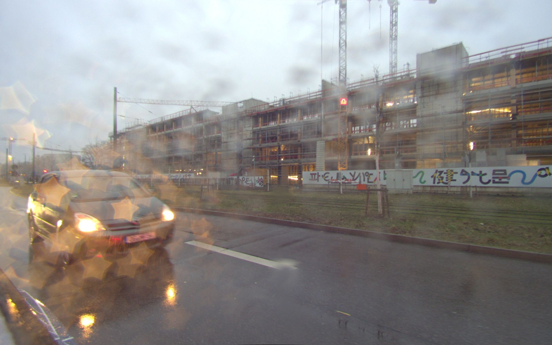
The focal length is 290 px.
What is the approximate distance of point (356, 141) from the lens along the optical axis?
168ft

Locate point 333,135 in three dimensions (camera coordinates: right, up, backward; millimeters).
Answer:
(11126, 6332, -51419)

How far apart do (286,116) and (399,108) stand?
55.9 metres

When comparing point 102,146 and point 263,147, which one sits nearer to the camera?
point 102,146

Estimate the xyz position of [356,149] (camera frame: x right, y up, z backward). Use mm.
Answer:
(16977, 4269, -57230)

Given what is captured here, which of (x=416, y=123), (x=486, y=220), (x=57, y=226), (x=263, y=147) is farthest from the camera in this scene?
(x=263, y=147)

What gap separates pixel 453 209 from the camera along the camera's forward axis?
14.3m

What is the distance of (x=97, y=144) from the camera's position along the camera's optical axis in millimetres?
29935

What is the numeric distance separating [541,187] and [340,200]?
21338 mm

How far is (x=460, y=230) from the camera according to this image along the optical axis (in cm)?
757

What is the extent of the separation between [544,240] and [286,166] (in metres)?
50.1

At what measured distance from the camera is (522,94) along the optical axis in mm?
32806

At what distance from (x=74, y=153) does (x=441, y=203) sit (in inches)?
1611

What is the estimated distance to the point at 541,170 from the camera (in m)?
27.1

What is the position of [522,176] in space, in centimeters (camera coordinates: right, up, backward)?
(2457, -47, -2812)

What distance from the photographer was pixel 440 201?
1894 cm

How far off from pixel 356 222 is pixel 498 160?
29975 millimetres

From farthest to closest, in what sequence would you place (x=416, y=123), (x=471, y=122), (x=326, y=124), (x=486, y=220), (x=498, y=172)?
(x=326, y=124) → (x=416, y=123) → (x=471, y=122) → (x=498, y=172) → (x=486, y=220)

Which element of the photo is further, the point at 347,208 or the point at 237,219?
the point at 347,208

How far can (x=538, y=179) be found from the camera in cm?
2720

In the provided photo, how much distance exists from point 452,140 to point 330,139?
1898cm

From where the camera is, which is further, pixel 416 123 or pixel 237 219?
pixel 416 123

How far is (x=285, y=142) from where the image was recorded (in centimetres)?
6541
